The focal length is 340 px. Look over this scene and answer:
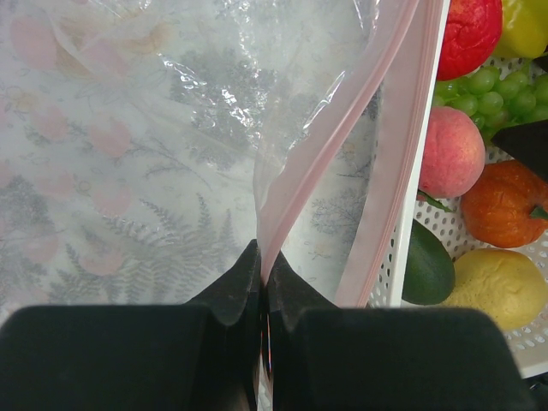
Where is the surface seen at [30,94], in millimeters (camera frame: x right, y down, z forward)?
(-157, -76, 220)

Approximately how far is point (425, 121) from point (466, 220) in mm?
160

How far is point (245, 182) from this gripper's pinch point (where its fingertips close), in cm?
13.0

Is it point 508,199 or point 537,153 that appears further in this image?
point 508,199

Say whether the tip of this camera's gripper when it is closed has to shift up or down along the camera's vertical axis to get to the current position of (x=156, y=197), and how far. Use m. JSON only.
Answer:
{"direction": "up", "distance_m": 0.027}

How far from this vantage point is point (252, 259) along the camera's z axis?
0.116m

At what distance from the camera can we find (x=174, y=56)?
0.781ft

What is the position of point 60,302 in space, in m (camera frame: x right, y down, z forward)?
(-0.159, 0.072, 0.256)

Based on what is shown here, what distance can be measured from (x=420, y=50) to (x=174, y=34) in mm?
164

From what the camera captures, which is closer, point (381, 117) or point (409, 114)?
point (409, 114)

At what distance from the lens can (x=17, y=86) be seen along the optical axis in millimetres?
217

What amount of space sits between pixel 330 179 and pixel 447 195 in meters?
0.092

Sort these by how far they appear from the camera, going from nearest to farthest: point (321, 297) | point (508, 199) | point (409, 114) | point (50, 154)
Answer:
point (321, 297) < point (409, 114) < point (50, 154) < point (508, 199)

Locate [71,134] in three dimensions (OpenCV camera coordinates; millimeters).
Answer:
(-137, -52, 232)

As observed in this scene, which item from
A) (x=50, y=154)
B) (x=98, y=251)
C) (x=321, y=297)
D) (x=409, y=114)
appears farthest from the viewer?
(x=98, y=251)

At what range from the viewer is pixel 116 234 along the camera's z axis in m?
0.255

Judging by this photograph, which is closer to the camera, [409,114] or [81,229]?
[409,114]

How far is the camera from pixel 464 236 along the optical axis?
33.9 cm

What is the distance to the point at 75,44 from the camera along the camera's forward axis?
221 millimetres

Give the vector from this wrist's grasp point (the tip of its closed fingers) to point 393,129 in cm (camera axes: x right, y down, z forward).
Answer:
(9.1, -7.4, 8.9)

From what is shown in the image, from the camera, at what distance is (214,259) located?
281mm

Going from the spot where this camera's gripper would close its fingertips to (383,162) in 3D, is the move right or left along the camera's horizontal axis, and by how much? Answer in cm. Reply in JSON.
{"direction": "right", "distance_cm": 8.8}

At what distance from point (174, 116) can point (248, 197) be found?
84 mm

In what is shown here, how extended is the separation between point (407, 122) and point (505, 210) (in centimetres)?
14.4

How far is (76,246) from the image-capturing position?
250 millimetres

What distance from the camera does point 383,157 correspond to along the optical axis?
0.828 ft

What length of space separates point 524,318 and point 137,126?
354 mm
